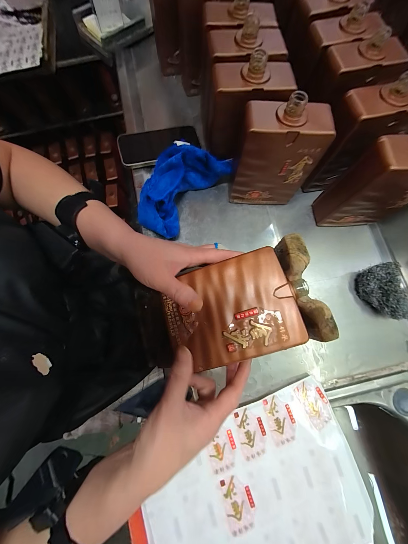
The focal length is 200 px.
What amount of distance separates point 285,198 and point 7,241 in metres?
0.398

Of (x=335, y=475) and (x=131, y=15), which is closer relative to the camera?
(x=335, y=475)

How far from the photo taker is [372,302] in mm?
331

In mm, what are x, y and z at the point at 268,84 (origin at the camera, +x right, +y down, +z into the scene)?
(83, -243, 260)

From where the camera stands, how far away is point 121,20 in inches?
16.57

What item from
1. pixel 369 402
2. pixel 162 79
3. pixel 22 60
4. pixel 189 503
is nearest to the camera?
pixel 189 503

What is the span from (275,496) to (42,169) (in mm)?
551

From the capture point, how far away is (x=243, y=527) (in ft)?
0.868

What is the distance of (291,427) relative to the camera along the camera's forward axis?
291 mm

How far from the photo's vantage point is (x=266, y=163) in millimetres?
285

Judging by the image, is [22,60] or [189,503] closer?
[189,503]

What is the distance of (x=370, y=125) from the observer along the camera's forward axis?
27.1 centimetres

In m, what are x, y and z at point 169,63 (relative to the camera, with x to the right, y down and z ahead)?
(-0.075, -0.450, 0.433)

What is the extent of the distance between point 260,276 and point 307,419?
24.0 centimetres

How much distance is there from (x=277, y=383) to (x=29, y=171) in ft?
1.560

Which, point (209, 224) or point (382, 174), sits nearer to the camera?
point (382, 174)

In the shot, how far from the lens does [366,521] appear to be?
0.273 meters

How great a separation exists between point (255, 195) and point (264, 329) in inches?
9.59

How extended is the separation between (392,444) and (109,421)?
4.190 ft

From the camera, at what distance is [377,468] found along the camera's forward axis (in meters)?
0.916

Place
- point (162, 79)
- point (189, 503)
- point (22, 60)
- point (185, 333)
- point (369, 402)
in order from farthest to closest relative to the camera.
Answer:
point (22, 60) → point (162, 79) → point (369, 402) → point (189, 503) → point (185, 333)

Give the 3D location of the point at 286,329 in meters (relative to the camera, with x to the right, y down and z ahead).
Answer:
(0.087, 0.060, 0.212)

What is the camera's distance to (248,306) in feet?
0.737
